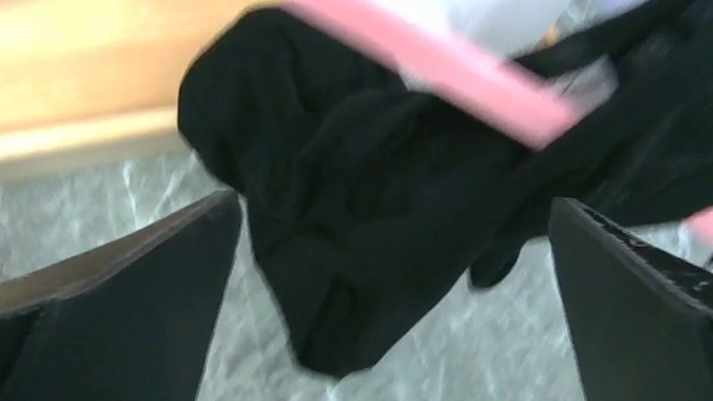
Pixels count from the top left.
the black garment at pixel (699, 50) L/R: right
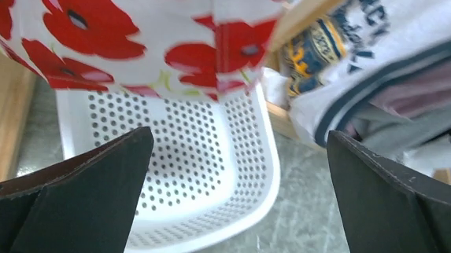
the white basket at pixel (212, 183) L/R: left
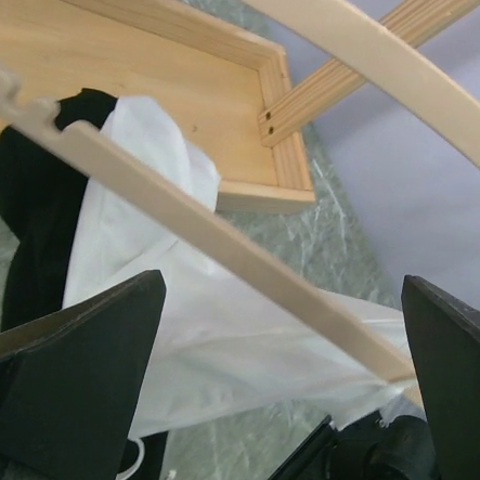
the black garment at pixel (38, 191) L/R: left
